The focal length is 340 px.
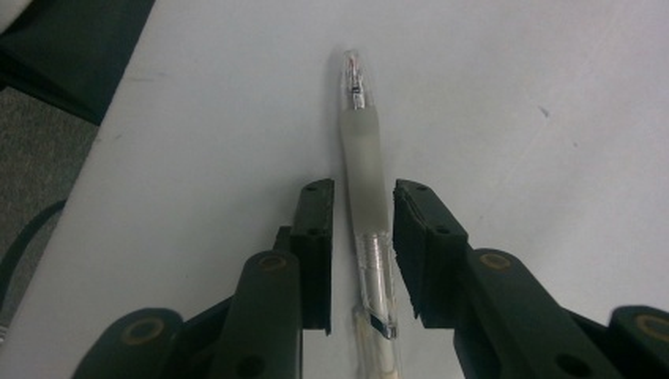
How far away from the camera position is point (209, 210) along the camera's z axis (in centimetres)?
13.0

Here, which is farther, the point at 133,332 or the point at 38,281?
the point at 38,281

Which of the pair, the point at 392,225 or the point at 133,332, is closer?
the point at 133,332

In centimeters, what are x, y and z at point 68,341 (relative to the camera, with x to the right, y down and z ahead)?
(-10.9, 6.3, 14.0)

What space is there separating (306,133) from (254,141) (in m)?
0.02

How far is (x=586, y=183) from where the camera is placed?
0.470ft

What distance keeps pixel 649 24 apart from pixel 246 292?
0.17 metres

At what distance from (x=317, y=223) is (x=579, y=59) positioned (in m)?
0.12

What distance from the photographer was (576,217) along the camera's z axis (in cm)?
14.7

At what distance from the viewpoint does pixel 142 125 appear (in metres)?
0.12

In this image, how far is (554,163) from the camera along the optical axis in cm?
14.0

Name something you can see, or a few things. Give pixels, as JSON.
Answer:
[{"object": "clear plastic pen", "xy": [363, 176]}]

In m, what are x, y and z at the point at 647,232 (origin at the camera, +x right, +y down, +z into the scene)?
(0.141, 0.020, 0.153)

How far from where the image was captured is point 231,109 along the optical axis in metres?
0.12

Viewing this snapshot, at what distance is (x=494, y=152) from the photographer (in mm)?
136

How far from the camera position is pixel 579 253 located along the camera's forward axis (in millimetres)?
153

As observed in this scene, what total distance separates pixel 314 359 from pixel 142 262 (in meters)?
0.08

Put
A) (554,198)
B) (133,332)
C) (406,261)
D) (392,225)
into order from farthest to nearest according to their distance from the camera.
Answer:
(554,198) > (392,225) > (406,261) > (133,332)
